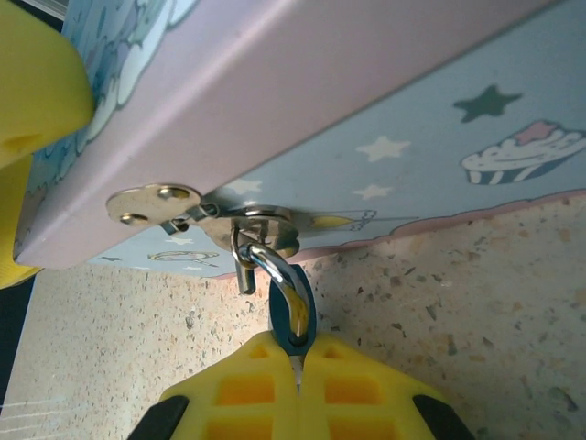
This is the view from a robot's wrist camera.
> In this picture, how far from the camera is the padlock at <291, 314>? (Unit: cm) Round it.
Approx. 9 centimeters.
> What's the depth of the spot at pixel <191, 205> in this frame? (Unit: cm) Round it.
Approx. 7 centimeters.
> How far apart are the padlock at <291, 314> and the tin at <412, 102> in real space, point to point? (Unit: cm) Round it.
Approx. 6 centimeters.
